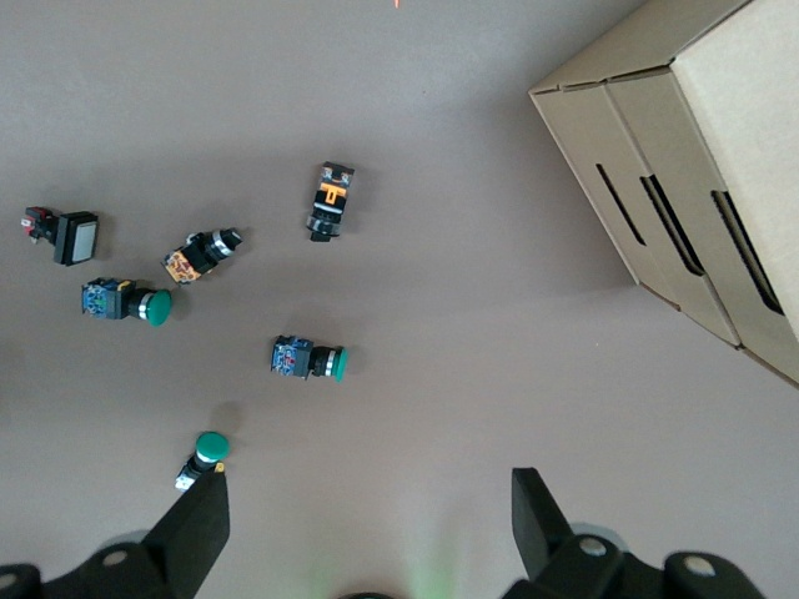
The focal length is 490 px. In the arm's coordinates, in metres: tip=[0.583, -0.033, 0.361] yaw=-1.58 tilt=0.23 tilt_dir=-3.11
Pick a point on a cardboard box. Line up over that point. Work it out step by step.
Cardboard box: pixel (698, 164)
Going straight down, the gripper lands at: (385, 240)
Offset right in the image ≈ 0.174 m
Offset up in the image ≈ 0.093 m
Image right, in the arm's axes = (cos(yaw), sin(yaw)) = (cos(-1.58), sin(-1.58)) = (-0.009, -1.000)
Image up, in the arm's axes = (-sin(yaw), cos(yaw)) = (1.000, -0.009)
Move = offset right * image right + offset up * image up = 0.174 * (-0.009, -1.000) + 0.093 * (1.000, -0.009) = (0.091, -0.175) m
Target = tip + move = (0.583, -0.033) + (0.091, -0.175) = (0.674, -0.208) m
Distance to move = sqrt(0.091^2 + (-0.175)^2) = 0.197 m
Already lined up (within 0.02 m)? 0.197 >= 0.02, so no
